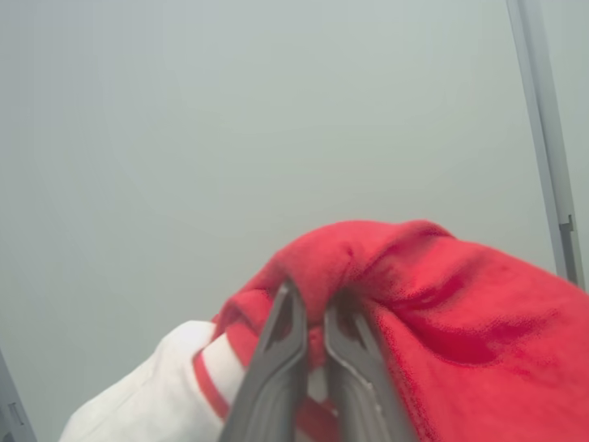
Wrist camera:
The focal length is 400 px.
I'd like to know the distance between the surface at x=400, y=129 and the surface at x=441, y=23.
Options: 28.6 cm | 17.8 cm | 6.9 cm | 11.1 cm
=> 17.8 cm
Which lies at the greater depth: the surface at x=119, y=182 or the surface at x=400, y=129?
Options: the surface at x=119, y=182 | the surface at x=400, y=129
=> the surface at x=400, y=129
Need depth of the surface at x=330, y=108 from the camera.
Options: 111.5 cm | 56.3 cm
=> 56.3 cm
